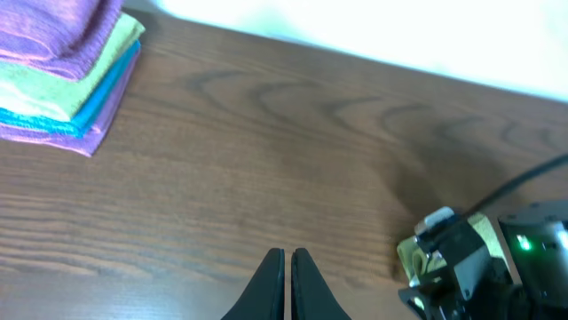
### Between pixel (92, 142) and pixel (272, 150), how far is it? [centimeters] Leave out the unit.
22.3

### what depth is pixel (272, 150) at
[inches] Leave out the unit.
16.0

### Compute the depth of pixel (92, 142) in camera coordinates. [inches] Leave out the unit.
13.6

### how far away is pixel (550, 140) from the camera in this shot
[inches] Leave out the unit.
21.1

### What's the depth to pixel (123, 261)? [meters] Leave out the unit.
0.333

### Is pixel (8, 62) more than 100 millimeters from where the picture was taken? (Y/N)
Y

